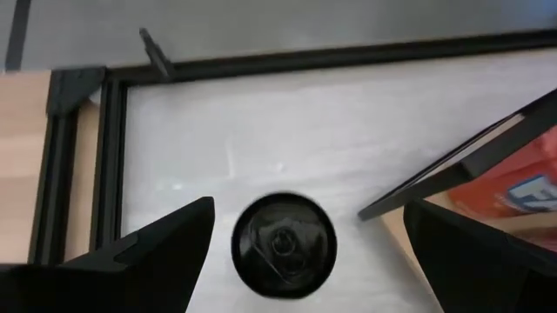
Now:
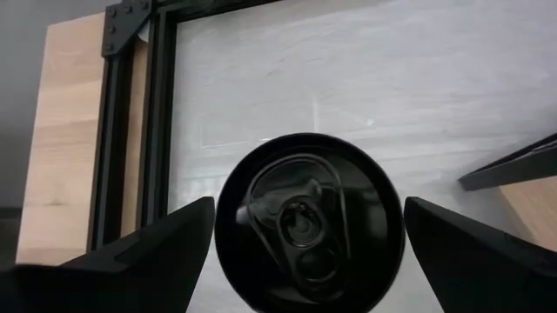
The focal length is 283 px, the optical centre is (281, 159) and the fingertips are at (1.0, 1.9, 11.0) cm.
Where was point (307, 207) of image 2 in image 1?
[286, 233]
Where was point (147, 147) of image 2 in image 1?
[101, 192]
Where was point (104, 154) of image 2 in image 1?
[48, 200]
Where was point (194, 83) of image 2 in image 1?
[145, 141]
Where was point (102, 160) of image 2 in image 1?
[46, 205]
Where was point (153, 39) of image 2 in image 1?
[105, 102]
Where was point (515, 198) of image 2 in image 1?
[389, 224]
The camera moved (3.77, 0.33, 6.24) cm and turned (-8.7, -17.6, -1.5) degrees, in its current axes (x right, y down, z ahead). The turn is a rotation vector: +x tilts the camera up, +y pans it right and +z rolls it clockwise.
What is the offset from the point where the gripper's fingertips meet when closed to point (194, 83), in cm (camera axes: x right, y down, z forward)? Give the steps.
In image 1: (145, 141)
Lens distortion: small
With the camera's turn undone = (145, 141) rotated by (8.7, 17.6, 1.5) degrees = (240, 98)
Parallax in x = 240 - 194 = 46 px
Pixels from centre = 240 - 281 = -41 px
Depth = (focal length · move right - pixels from centre · move ahead) / parallax = (283 · 3.77 - (-41) · 6.24) / 46 = (1066.91 - (-255.84)) / 46 = 1322.75 / 46 = 28.8 cm
Right of the camera = (x - centre x) · depth / focal length = (194 - 281) · 28.8 / 283 = -8.9 cm
Down from the camera = (y - centre y) · depth / focal length = (83 - 159) · 28.8 / 283 = -7.7 cm
From the fingertips = (right, down, depth) - fingertips = (-8.9, -7.7, 28.8) - (1.0, 1.9, 11.0) = (-9.9, -9.6, 17.8) cm
Between the fingers? no
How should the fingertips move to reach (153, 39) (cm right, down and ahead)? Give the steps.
In image 1: (105, 102)
Lens distortion: small
With the camera's turn undone = (105, 102) rotated by (8.7, 17.6, 1.5) degrees = (206, 62)
Parallax in x = 206 - 153 = 53 px
Pixels from centre = 206 - 281 = -75 px
Depth = (focal length · move right - pixels from centre · move ahead) / parallax = (283 · 3.77 - (-75) · 6.24) / 53 = (1066.91 - (-468)) / 53 = 1534.91 / 53 = 29.0 cm
Right of the camera ≈ -13.3 cm
Down from the camera ≈ -12.5 cm
From the fingertips = (right, down, depth) - fingertips = (-13.3, -12.5, 29.0) - (1.0, 1.9, 11.0) = (-14.3, -14.4, 18.0) cm
Between the fingers? no
